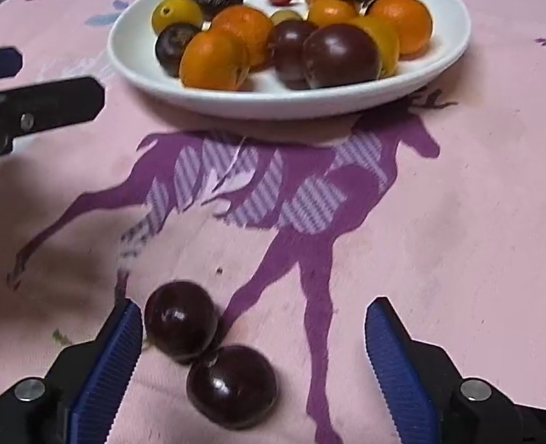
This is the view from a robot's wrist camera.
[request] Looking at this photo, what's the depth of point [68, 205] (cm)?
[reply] 21cm
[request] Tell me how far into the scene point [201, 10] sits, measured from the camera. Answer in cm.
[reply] 31cm
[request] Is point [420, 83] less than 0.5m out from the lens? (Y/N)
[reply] Y
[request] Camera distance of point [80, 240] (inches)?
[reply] 8in
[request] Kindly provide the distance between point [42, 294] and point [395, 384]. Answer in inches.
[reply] 6in
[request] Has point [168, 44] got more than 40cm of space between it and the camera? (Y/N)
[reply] N
